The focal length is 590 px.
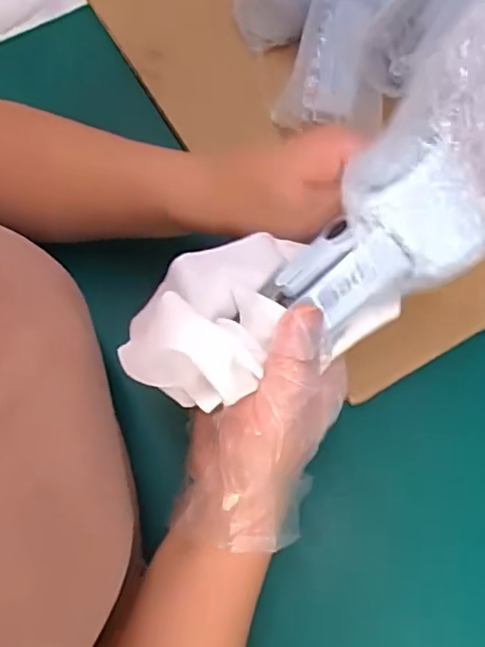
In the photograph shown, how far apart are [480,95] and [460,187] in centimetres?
3.8

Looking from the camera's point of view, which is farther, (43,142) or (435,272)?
(43,142)

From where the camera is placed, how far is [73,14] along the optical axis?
52.9 cm

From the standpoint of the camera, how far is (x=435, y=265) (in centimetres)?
28.3

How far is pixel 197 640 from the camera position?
317mm

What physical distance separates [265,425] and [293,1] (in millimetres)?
335

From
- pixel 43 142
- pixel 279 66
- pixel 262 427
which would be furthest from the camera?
pixel 279 66

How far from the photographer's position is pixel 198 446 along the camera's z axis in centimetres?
31.7

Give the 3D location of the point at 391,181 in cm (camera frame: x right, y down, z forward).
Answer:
(6.9, -6.6, 26.8)

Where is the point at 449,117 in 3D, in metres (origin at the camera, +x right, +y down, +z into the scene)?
(0.089, -0.089, 0.250)

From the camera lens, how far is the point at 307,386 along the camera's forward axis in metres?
0.280

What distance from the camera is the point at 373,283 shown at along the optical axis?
0.291 meters

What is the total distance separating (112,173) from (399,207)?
0.187 m

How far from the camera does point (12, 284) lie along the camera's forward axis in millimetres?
301

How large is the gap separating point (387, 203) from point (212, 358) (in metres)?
0.106

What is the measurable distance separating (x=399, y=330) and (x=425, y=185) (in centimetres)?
16.6

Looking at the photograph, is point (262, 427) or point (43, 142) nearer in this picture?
point (262, 427)

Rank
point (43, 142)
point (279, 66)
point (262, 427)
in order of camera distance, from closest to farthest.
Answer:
point (262, 427)
point (43, 142)
point (279, 66)

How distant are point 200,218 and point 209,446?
0.132 metres

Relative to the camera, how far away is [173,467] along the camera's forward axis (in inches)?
16.15

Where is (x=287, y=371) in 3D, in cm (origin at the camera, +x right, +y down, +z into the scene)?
(2.1, 2.2, 27.7)

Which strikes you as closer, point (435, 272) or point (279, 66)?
point (435, 272)

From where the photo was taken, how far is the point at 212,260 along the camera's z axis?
303 millimetres
